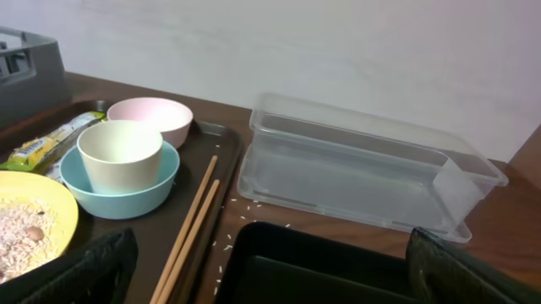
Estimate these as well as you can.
Q: How much does the wrist need to advance for the fingertips to be even with the light blue bowl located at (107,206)?
A: around 15.4 centimetres
Q: In the approach direction, what's the distance between the fingertips and the chopstick located at (184,228)?
A: around 16.2 centimetres
